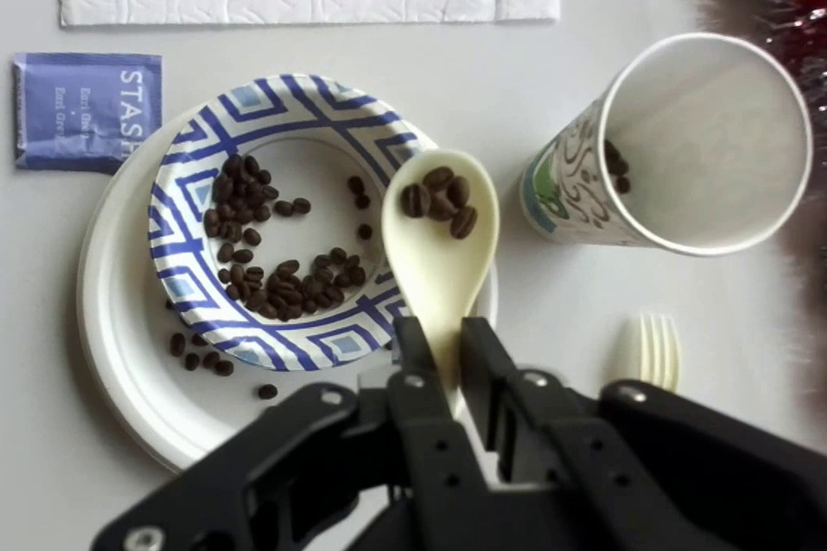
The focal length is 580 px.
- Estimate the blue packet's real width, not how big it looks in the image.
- Roughly 78 mm.
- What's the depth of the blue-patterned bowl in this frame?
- Roughly 303 mm.
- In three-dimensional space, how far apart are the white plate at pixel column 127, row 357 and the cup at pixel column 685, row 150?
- Roughly 308 mm.
